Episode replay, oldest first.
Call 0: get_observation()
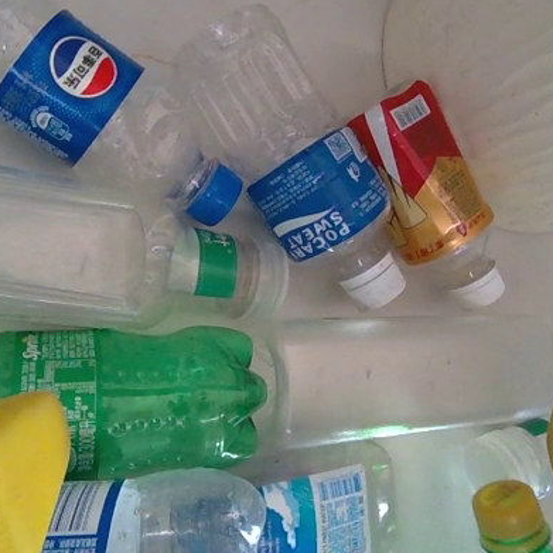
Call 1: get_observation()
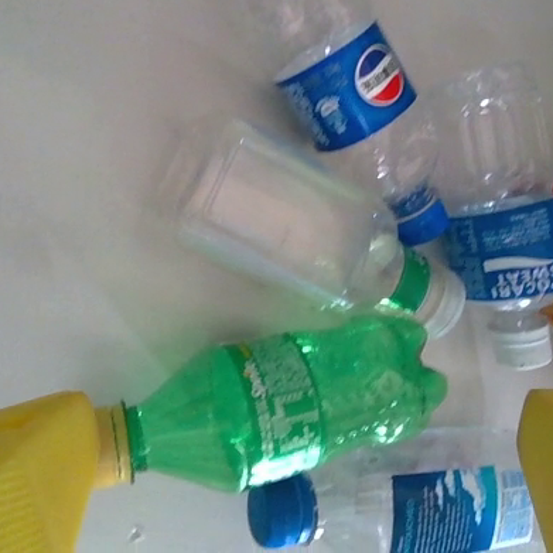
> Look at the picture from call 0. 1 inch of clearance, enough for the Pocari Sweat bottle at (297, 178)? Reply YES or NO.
NO
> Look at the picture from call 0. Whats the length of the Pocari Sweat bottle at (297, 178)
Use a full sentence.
The overall length of the Pocari Sweat bottle at (297, 178) works out to 6 inches.
